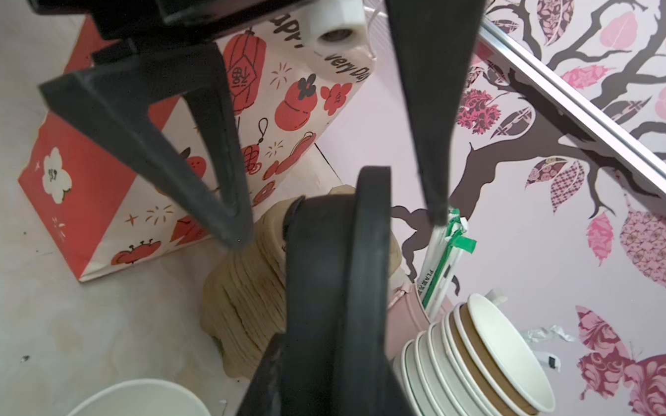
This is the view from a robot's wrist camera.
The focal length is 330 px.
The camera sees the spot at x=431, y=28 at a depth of 6 cm.
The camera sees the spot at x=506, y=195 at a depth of 66 cm.
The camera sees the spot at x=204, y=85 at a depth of 13 cm.
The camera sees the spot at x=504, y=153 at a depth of 65 cm.
